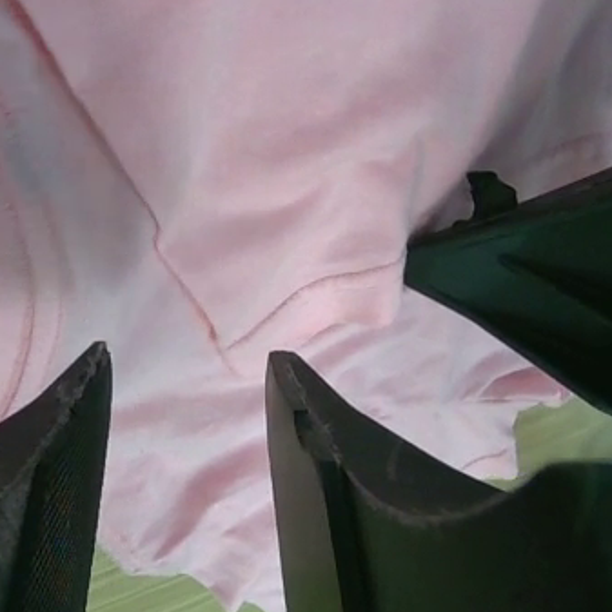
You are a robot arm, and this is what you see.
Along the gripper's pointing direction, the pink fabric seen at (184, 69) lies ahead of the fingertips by 2.2 inches.
